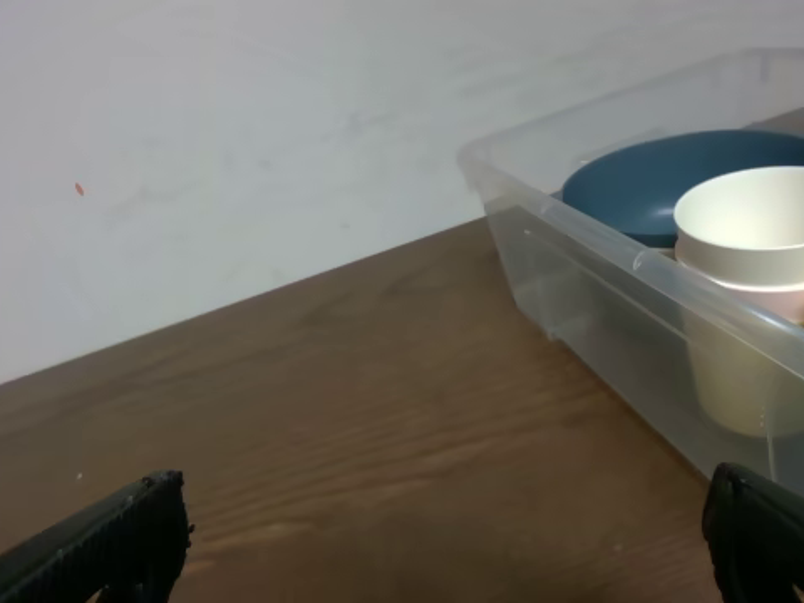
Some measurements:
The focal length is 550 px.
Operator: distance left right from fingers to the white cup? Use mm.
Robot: 160 to the right
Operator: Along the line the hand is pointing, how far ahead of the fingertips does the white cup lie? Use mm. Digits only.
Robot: 173
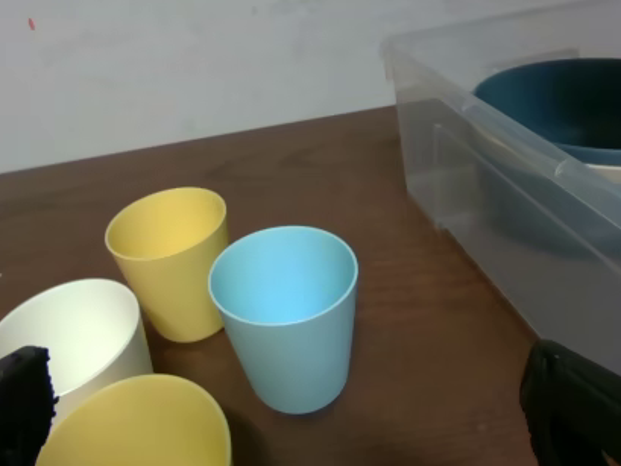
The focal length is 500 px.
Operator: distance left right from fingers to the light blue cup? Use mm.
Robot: 6 to the right
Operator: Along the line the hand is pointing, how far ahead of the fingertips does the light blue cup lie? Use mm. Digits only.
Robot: 171
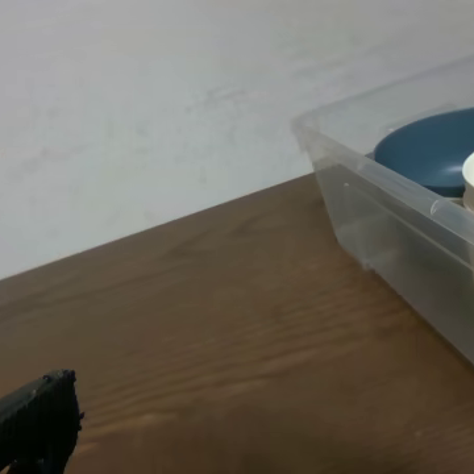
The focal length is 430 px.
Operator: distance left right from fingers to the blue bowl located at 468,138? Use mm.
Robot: 192 to the right
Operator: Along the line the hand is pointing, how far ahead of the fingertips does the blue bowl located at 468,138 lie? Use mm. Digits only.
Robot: 349
